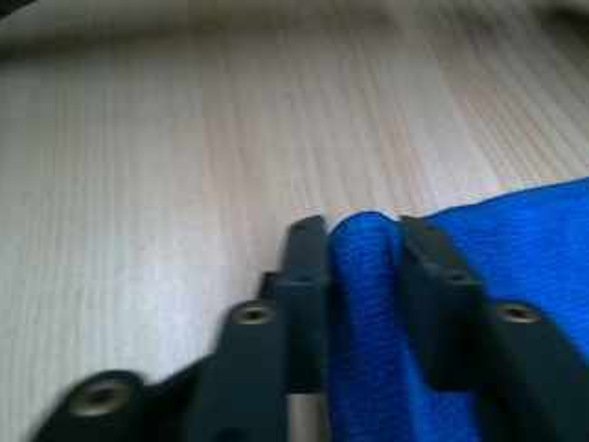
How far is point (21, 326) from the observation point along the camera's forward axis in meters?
0.106

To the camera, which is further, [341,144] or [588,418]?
[341,144]

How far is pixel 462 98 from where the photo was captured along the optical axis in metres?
0.146

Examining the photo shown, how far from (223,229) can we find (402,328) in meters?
0.059

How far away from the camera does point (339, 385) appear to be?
0.085 metres

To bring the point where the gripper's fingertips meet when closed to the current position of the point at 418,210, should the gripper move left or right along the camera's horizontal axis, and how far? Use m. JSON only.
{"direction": "right", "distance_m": 0.021}

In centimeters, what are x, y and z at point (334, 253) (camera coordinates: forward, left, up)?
(9.7, -1.0, -0.8)

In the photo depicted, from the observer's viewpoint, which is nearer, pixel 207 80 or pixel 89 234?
pixel 89 234

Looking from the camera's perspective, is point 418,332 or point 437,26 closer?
point 418,332

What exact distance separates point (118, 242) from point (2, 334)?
34mm

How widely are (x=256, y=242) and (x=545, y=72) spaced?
0.136 m

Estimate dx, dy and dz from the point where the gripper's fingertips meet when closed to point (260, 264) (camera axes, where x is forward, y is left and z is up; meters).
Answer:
(0.003, 0.027, -0.004)

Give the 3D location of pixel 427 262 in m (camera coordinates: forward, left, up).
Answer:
(0.076, -0.026, -0.008)

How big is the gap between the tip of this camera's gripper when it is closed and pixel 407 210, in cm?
2.5

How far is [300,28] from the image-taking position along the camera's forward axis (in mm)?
160

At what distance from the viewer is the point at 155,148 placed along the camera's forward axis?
0.431 ft

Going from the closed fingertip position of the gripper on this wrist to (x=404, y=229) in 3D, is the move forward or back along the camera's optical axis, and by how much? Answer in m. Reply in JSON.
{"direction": "back", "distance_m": 0.020}

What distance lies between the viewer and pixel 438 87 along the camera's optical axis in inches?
5.82

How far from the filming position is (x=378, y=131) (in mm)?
137

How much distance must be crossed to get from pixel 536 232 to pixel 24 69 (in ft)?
0.570

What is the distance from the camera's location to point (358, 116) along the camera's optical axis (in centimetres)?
14.0

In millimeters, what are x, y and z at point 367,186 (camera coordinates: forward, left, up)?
(127, -24, 11)

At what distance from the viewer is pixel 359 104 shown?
5.63 inches

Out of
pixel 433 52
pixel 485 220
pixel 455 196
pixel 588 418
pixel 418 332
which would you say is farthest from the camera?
pixel 433 52

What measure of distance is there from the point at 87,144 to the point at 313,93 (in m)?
0.077

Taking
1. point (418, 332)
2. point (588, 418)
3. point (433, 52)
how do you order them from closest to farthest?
1. point (588, 418)
2. point (418, 332)
3. point (433, 52)

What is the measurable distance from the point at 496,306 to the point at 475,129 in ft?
0.303
